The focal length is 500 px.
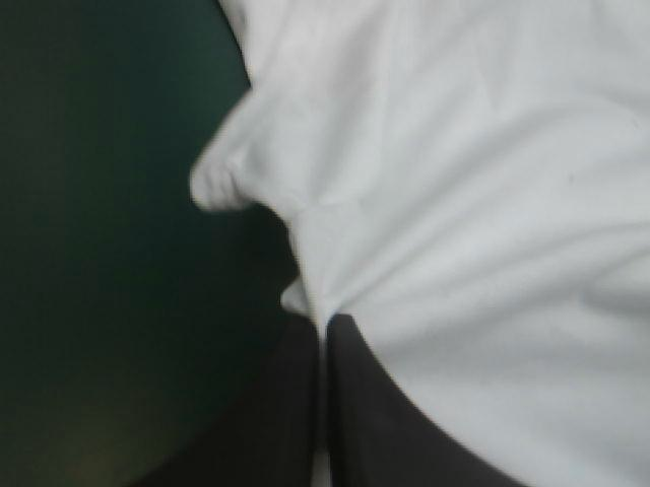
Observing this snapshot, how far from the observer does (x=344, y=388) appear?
0.277 ft

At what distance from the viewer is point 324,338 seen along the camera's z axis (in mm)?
104

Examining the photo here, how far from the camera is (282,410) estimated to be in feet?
0.253

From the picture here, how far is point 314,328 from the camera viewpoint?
4.23 inches

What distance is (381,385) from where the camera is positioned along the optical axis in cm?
8.6

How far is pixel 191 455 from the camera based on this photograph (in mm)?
66

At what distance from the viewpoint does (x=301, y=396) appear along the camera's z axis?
8.3 centimetres

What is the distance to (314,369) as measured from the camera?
0.313ft

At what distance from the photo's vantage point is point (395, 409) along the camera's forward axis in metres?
0.078
